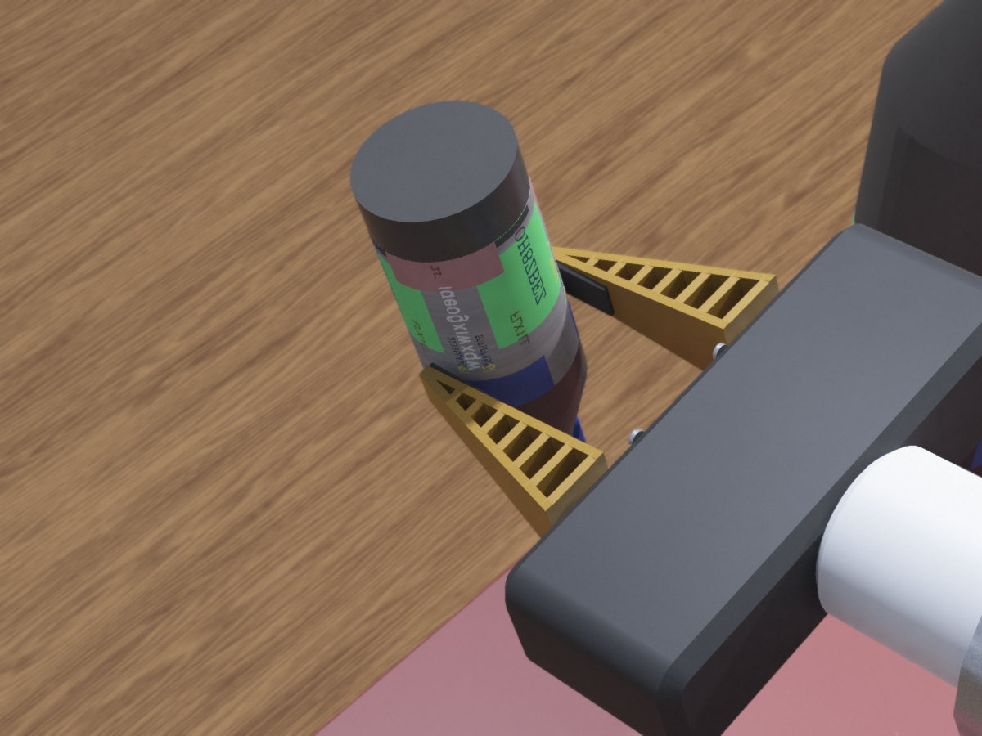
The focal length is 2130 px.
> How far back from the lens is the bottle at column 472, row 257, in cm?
That's 55 centimetres.
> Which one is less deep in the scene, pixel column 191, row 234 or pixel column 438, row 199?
Pixel column 438, row 199, I think.
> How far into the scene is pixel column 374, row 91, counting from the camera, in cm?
About 223 centimetres from the camera.
